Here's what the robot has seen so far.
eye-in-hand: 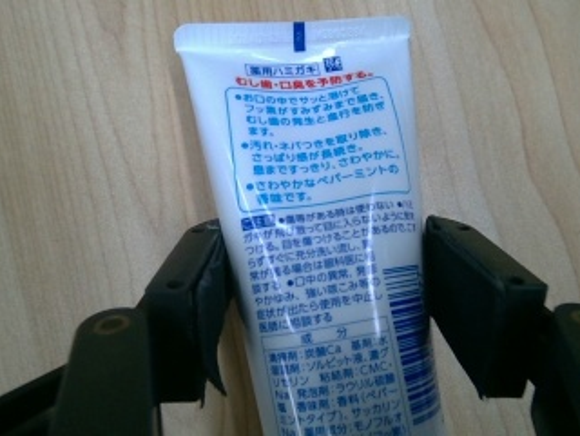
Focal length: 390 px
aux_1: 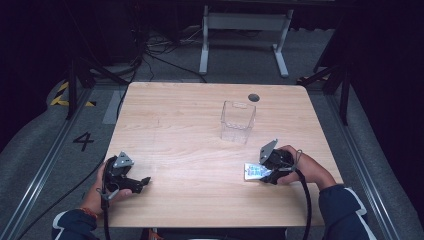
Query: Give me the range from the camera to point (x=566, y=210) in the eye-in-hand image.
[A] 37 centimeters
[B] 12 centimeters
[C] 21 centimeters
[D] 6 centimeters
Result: B
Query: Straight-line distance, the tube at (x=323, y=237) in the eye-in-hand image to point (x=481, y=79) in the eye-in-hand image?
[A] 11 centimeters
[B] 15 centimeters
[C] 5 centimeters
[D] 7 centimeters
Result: D
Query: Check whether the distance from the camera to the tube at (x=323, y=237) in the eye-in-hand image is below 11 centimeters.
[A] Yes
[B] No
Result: A
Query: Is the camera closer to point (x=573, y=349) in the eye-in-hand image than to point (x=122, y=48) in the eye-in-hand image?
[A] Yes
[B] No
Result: A
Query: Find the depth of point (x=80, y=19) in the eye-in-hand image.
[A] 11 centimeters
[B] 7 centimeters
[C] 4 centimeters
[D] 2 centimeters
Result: A
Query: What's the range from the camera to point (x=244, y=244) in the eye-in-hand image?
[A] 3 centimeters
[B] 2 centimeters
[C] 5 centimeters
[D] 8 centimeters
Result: D
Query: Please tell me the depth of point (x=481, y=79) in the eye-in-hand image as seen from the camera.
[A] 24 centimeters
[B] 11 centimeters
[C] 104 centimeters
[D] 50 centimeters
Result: B
